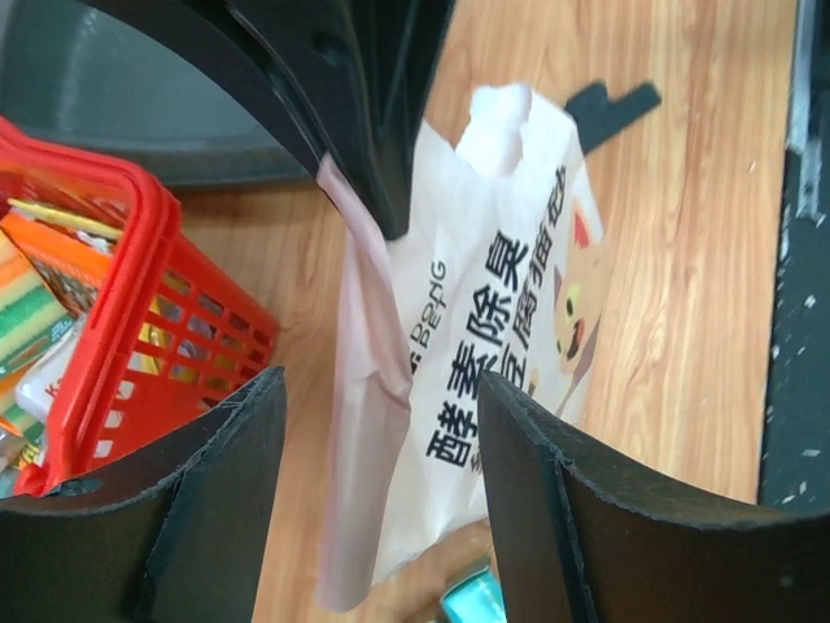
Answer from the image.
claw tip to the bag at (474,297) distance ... 90 millimetres
